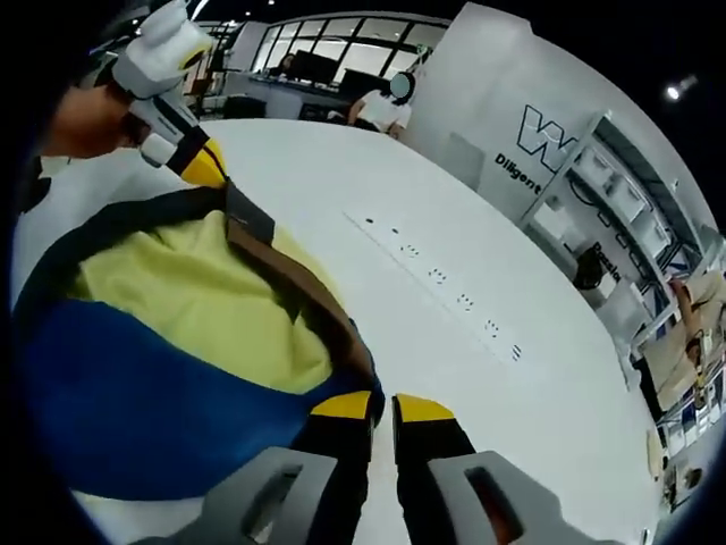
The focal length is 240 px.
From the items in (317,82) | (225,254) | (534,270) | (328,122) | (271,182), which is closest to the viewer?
(225,254)

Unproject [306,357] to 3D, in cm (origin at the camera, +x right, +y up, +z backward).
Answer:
(-4.0, -4.0, -12.6)

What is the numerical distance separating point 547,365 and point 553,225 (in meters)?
1.602

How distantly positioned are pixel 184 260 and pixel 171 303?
34mm

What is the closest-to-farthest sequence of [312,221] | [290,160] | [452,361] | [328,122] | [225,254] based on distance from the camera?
[225,254], [452,361], [312,221], [290,160], [328,122]

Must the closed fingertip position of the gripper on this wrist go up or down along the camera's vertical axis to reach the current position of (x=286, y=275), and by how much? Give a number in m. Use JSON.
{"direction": "up", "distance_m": 0.061}

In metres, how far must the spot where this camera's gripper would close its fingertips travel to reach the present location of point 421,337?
0.066

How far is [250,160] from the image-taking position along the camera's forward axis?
275mm

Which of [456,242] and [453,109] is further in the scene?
[453,109]

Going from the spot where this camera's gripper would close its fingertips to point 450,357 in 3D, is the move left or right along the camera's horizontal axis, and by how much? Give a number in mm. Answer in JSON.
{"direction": "right", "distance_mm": 49}

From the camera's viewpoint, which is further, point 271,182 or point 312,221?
point 271,182

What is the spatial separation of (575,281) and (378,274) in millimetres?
1823

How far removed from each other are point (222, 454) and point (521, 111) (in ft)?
8.610

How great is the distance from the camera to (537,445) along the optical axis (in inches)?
5.88

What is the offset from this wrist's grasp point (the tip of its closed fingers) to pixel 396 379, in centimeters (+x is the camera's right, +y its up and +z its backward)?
(0.1, -0.9, -2.5)

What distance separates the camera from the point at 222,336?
11.6cm

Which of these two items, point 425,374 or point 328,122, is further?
point 328,122

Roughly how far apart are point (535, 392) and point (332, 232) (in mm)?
275

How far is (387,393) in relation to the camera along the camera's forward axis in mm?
143

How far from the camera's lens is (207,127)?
12.46 inches

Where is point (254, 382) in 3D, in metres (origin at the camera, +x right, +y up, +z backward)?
(-0.066, -0.052, -0.109)

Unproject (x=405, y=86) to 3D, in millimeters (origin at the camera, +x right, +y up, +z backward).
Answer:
(226, 1619, -1458)

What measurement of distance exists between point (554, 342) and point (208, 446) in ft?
1.342

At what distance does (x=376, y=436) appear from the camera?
12.1 cm

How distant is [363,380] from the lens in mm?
113

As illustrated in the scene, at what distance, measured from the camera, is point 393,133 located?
1631mm

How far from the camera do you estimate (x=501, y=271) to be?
13.89 inches
